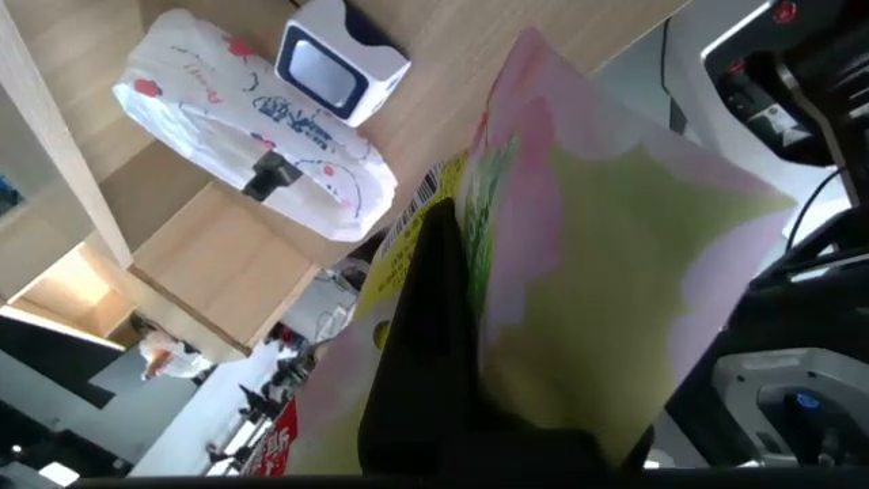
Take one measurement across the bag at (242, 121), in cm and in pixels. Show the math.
Physical size ≈ 33.9 cm
Edges: (140, 43), (374, 222)
Apparent size = √((374 - 140)² + (222 - 43)²) = 295 px
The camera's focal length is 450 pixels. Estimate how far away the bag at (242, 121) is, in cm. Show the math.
Distance = focal length × physical size / apparent size = 450 × 33.9 / 295 = 51.7 cm
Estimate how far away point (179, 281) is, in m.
0.923
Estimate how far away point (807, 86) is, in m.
0.822
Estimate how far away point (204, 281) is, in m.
0.945
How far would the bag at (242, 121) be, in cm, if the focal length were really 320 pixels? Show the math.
Distance = focal length × physical size / apparent size = 320 × 33.9 / 295 = 36.8 cm
